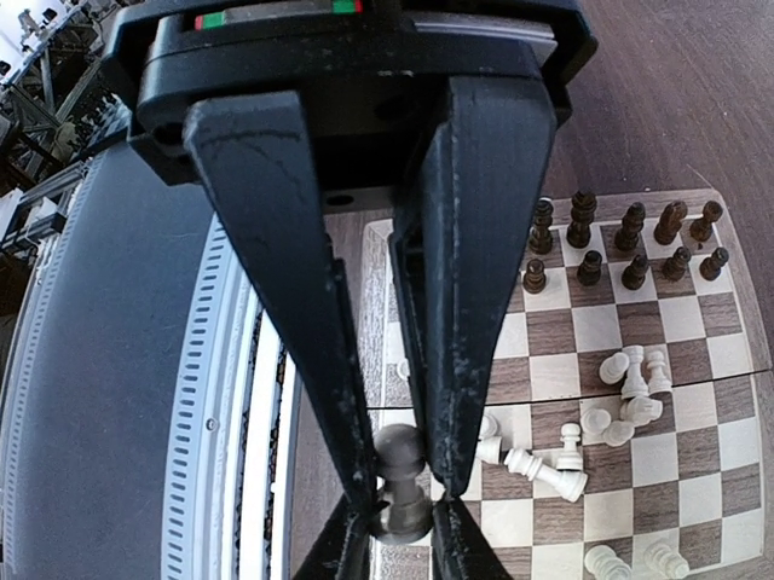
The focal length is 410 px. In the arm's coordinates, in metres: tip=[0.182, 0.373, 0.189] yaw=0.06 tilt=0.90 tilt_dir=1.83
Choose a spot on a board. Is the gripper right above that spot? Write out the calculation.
Board: at (683, 483)
Where the gripper would land: (400, 507)
Offset right in the picture ≈ 0.137 m
Offset up in the picture ≈ -0.017 m (measured parallel to the ground, though from here the point appears above the landing spot)
Picture right, in the arm's axes = (cos(yaw), sin(yaw)) = (cos(0.06), sin(0.06)) = (0.998, 0.060)
Picture up, in the arm's axes = (-sin(yaw), cos(yaw)) = (-0.060, 0.998)
Move = offset right × picture right + offset up × picture up = 0.137 × (0.998, 0.060) + (-0.017) × (-0.060, 0.998) = (0.138, -0.009) m
New position = tip + move = (0.182, 0.373) + (0.138, -0.009) = (0.320, 0.364) m
Distance to move = √(0.138² + (-0.009)²) = 0.138 m
Lined up (within 0.02 m)? 0.138 ≥ 0.02, so no
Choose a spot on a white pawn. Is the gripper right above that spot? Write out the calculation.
White pawn: at (569, 482)
Where the gripper would land: (400, 507)
Offset right in the picture ≈ 0.062 m
Offset up in the picture ≈ -0.002 m
Picture right, in the arm's axes = (cos(yaw), sin(yaw)) = (cos(0.06), sin(0.06)) = (0.998, 0.060)
Picture up, in the arm's axes = (-sin(yaw), cos(yaw)) = (-0.060, 0.998)
Move = offset right × picture right + offset up × picture up = 0.062 × (0.998, 0.060) + (-0.002) × (-0.060, 0.998) = (0.062, 0.002) m
New position = tip + move = (0.182, 0.373) + (0.062, 0.002) = (0.244, 0.375) m
Distance to move = √(0.062² + 0.002²) = 0.062 m
Lined up (within 0.02 m)? 0.062 ≥ 0.02, so no
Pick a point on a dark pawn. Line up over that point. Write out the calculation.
Dark pawn: at (710, 268)
Where the gripper would land: (400, 507)
Offset right in the picture ≈ 0.182 m
Offset up in the picture ≈ 0.114 m
Picture right, in the arm's axes = (cos(yaw), sin(yaw)) = (cos(0.06), sin(0.06)) = (0.998, 0.060)
Picture up, in the arm's axes = (-sin(yaw), cos(yaw)) = (-0.060, 0.998)
Move = offset right × picture right + offset up × picture up = 0.182 × (0.998, 0.060) + 0.114 × (-0.060, 0.998) = (0.175, 0.125) m
New position = tip + move = (0.182, 0.373) + (0.175, 0.125) = (0.357, 0.498) m
Distance to move = √(0.175² + 0.125²) = 0.215 m
Already lined up (within 0.02 m)? 0.215 ≥ 0.02, so no
